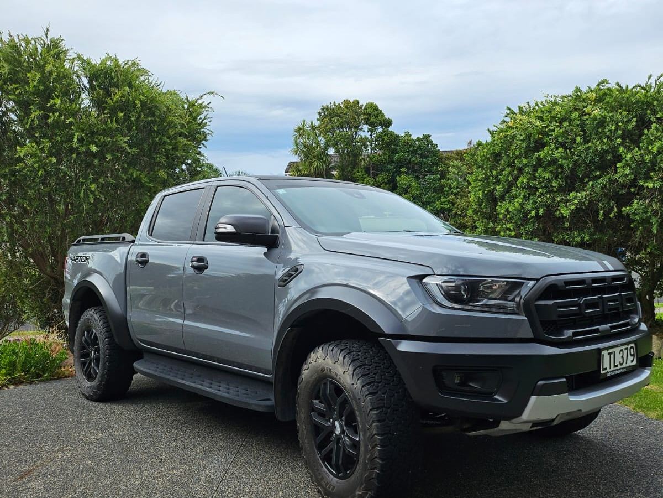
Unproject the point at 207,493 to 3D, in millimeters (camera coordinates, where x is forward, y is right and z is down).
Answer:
(3193, -685, 1347)

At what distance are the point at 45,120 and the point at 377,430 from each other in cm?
835

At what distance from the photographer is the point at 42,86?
29.2 ft

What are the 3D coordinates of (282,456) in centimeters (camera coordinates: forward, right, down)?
(375, -32, 135)

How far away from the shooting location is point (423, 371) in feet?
8.51

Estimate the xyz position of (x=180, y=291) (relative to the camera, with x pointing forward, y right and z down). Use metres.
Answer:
(4.23, -1.10, 0.31)

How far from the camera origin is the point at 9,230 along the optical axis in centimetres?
912

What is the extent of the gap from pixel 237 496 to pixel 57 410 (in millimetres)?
2609

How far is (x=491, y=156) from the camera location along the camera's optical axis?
889cm

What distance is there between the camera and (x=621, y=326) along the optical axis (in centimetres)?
299

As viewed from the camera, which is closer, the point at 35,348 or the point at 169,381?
the point at 169,381

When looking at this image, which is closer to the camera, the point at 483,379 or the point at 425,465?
the point at 483,379

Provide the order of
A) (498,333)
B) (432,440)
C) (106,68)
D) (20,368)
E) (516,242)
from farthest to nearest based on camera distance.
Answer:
(106,68), (20,368), (432,440), (516,242), (498,333)

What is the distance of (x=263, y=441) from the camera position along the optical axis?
406 centimetres

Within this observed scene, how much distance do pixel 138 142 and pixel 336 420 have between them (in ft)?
25.6

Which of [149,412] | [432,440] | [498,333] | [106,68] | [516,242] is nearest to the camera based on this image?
[498,333]

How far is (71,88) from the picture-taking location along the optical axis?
918cm

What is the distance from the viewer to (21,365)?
254 inches

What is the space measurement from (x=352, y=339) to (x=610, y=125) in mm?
6057

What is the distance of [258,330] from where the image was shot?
3.52 metres

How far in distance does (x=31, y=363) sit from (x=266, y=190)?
169 inches

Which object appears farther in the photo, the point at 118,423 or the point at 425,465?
the point at 118,423

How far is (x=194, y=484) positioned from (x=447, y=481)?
145 centimetres
